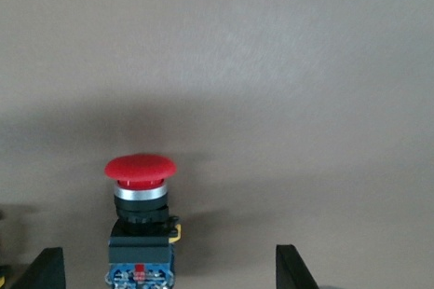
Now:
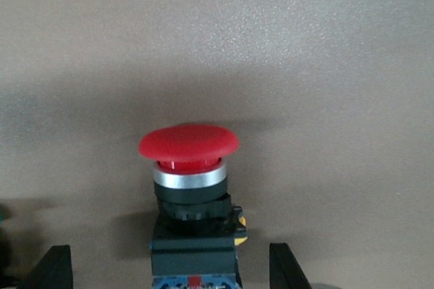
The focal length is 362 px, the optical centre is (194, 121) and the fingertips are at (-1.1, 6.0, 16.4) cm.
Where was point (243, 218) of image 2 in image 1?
[178, 224]
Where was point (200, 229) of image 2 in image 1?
[146, 230]
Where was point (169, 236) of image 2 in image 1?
[123, 234]
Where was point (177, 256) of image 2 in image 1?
[127, 249]
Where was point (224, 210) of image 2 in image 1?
[164, 217]
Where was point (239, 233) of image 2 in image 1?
[173, 234]
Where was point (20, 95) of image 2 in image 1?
[16, 125]
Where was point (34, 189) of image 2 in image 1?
[23, 198]
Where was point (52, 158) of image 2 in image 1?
[39, 174]
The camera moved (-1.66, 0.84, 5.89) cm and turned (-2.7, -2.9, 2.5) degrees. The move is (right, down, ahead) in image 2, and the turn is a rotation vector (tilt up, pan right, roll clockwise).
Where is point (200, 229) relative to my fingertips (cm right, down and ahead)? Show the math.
Same point in image 1: (146, 230)
Lens distortion: small
Corrected for the turn = (146, 230) rotated by (2.7, 2.9, -2.5) degrees = (169, 213)
Shift in x = 169 − 200 = -31 px
Pixels from centre = 169 − 194 = -25 px
Depth = (focal length × move right − pixels from centre × move ahead) ÷ shift = (362 × (-1.66) − (-25) × 5.89) ÷ (-31) = (-600.92 − (-147.25)) ÷ (-31) = -453.67 ÷ (-31) = 14.6 cm
Right of the camera = (x − centre x) × depth ÷ focal length = (200 − 194) × 14.6 ÷ 362 = 0.2 cm
Down from the camera = (y − centre y) × depth ÷ focal length = (229 − 121) × 14.6 ÷ 362 = 4.4 cm
Offset = (right, down, depth) − fingertips = (0.2, 4.4, 14.6) − (-1.1, 6.0, 16.4) = (1.3, -1.6, -1.8) cm
Between the fingers? maybe
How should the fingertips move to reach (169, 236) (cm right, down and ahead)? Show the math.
Same point in image 1: (123, 234)
Lens distortion: small
Corrected for the turn = (123, 234) rotated by (2.7, 2.9, -2.5) degrees = (147, 217)
Shift in x = 147 − 169 = -22 px
Pixels from centre = 147 − 194 = -47 px
Depth = (focal length × move right − pixels from centre × move ahead) ÷ shift = (362 × (-1.66) − (-47) × 5.89) ÷ (-22) = (-600.92 − (-276.83)) ÷ (-22) = -324.09 ÷ (-22) = 14.7 cm
Right of the camera = (x − centre x) × depth ÷ focal length = (169 − 194) × 14.7 ÷ 362 = -1.0 cm
Down from the camera = (y − centre y) × depth ÷ focal length = (236 − 121) × 14.7 ÷ 362 = 4.7 cm
Offset = (right, down, depth) − fingertips = (-1.0, 4.7, 14.7) − (-1.1, 6.0, 16.4) = (0.1, -1.3, -1.7) cm
Between the fingers? maybe
